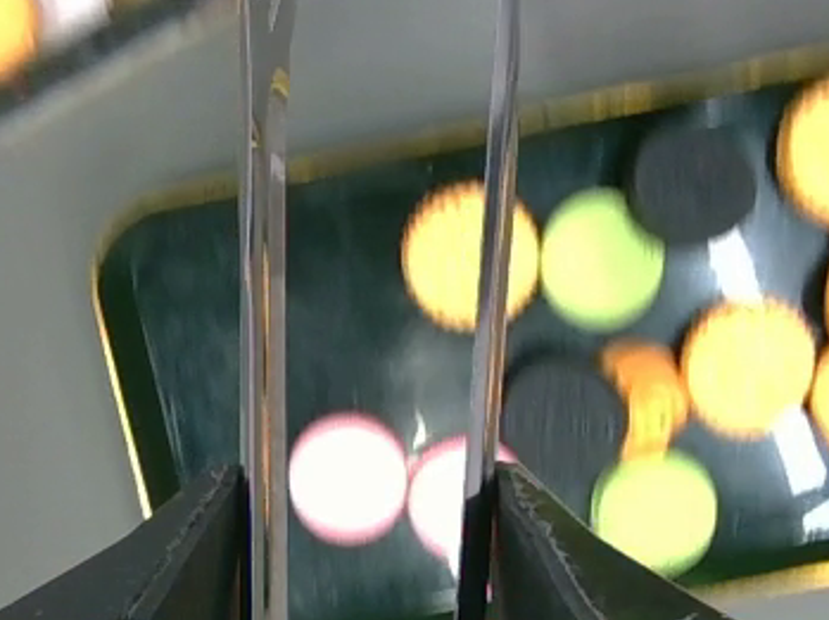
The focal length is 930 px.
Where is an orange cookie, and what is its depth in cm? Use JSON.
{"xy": [751, 355], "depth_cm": 33.2}
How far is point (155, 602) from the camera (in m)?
0.091
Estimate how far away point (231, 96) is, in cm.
34.0
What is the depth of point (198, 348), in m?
0.350
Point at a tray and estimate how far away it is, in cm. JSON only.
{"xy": [364, 352], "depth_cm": 34.8}
